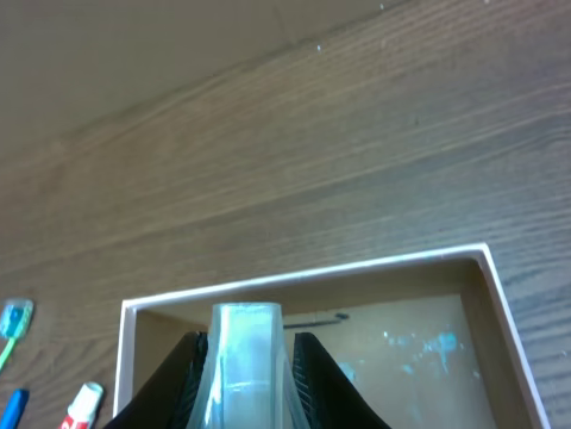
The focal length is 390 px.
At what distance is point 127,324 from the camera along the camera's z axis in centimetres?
20.9

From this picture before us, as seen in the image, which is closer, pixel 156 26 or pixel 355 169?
pixel 355 169

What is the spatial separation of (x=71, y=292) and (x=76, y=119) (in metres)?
0.205

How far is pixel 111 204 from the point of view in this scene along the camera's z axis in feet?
1.261

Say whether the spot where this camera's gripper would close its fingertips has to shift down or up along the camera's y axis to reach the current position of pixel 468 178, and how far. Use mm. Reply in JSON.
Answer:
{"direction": "up", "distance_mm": 60}

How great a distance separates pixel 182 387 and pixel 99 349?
1.019 ft

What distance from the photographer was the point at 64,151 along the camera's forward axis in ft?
1.439

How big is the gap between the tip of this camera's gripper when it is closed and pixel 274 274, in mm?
208

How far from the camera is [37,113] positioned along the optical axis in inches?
16.14

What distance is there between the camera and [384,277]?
0.663 feet

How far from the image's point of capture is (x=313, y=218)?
1.016 ft

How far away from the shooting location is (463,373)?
0.244m

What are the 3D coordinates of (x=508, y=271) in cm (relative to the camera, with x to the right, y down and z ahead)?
(14.0, 3.6, 25.7)

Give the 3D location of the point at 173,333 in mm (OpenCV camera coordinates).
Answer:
(-71, 75, 239)

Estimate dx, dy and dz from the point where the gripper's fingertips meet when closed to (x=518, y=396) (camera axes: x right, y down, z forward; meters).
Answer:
(0.101, 0.037, 0.067)

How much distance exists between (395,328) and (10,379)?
353 millimetres

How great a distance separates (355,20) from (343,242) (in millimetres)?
219

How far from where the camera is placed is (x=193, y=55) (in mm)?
375

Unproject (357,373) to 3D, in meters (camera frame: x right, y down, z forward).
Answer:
(0.047, 0.104, 0.259)

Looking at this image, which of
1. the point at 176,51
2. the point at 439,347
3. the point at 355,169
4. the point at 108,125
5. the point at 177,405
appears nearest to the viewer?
the point at 177,405

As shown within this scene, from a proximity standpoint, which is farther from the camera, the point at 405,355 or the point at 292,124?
the point at 292,124

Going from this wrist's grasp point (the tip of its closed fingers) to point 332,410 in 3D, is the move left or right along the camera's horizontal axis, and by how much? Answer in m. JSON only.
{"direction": "right", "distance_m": 0.017}

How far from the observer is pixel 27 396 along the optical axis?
32.7cm

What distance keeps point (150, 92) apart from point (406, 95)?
264 mm

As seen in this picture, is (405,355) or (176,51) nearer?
(405,355)

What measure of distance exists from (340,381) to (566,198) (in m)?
0.260

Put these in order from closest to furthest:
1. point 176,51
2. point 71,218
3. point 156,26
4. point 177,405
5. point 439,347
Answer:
point 177,405
point 439,347
point 156,26
point 176,51
point 71,218
